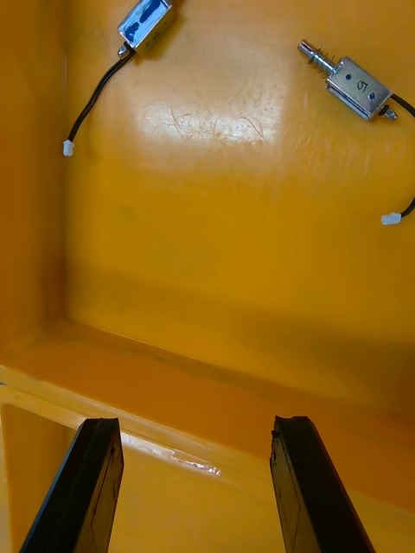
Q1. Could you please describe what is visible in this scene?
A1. Two small metal parts with wires and connectors lie apart from each other near the top of a yellow-orange bin. One has a visible spring at its end. Two dark gripper fingers reach in from the bottom of the photo.

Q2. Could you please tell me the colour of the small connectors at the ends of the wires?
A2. The connectors are white.

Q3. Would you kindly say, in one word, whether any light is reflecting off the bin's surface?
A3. Yes

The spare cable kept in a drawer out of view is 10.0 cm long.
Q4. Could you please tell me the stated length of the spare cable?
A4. 10.0 cm

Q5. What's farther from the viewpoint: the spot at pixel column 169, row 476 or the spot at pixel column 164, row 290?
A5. the spot at pixel column 169, row 476

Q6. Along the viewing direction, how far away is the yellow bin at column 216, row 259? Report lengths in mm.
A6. 230 mm

